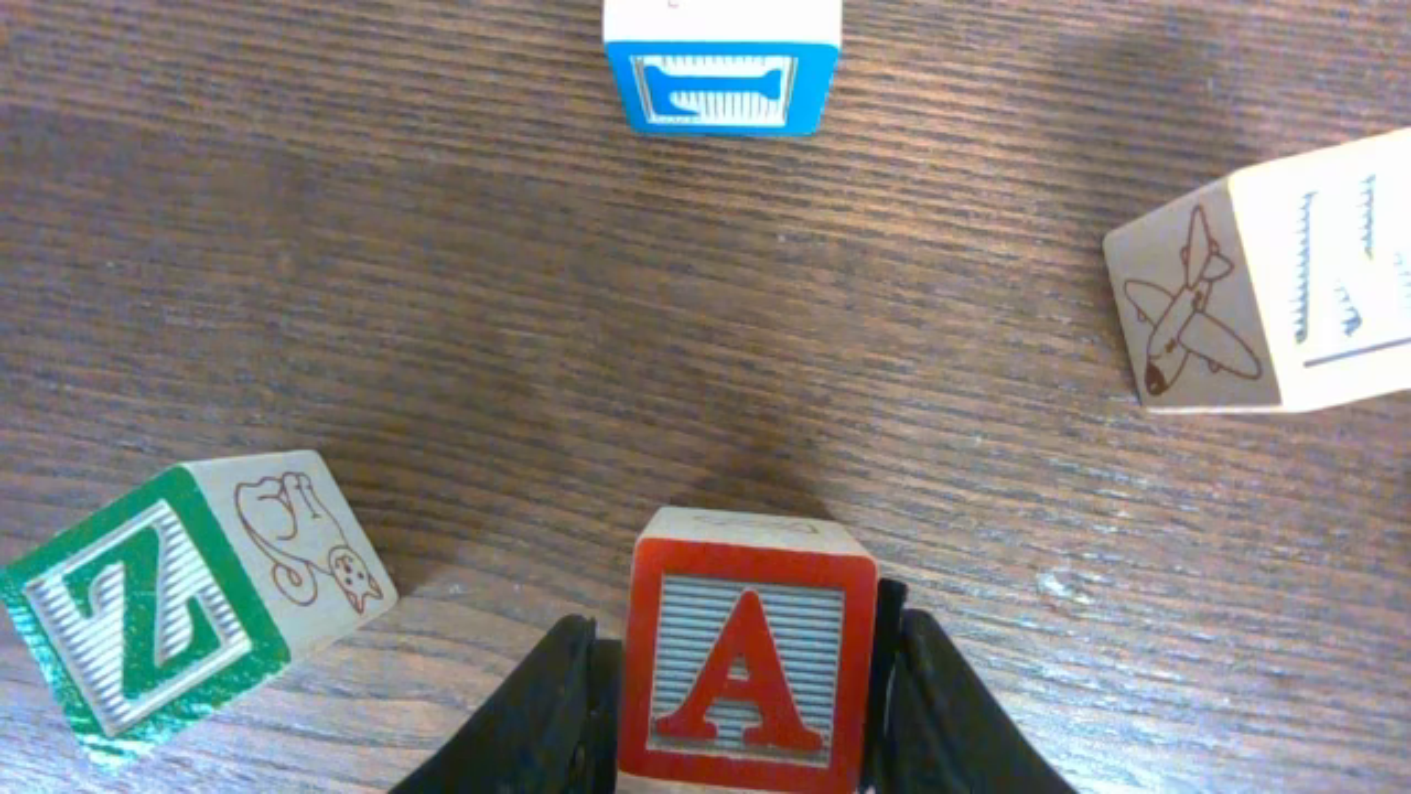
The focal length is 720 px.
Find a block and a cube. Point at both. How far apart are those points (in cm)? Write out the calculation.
Block: pixel (217, 574), depth ~ 9.2 cm
Cube: pixel (1262, 267), depth ~ 8.8 cm
Offset in the image plane ~ 13.8 cm
Depth offset = 9.2 - 8.8 = 0.4 cm
Straight-line distance = sqrt(offset in the image plane**2 + depth offset**2) = sqrt(13.8**2 + 0.4**2) = 13.8 cm
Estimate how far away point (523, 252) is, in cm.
12.4
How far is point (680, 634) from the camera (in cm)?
8.7
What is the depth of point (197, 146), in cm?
12.7
